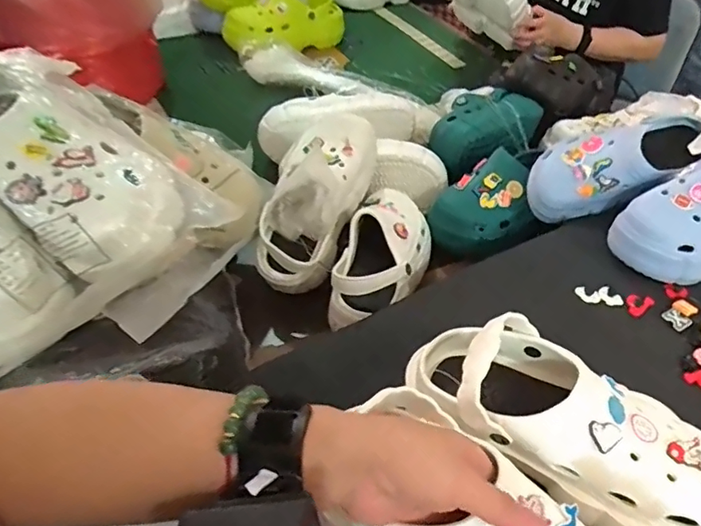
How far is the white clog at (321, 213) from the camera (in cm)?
69.1
